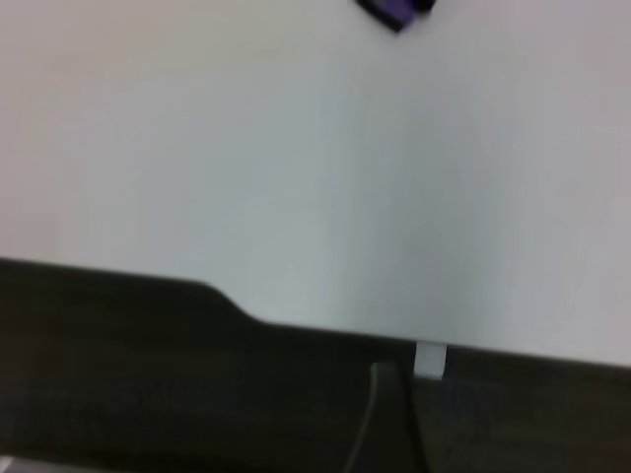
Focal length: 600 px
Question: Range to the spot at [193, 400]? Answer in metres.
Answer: About 0.441 m from the camera.

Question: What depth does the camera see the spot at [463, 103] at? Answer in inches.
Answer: I'd say 19.3 in.

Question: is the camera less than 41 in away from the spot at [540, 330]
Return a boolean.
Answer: true

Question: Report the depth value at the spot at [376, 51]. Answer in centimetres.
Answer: Roughly 50.0 cm from the viewpoint.

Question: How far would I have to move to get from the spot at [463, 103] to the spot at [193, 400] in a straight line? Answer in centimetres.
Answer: About 31.4 cm.

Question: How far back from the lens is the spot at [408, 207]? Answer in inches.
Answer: That's 18.6 in.

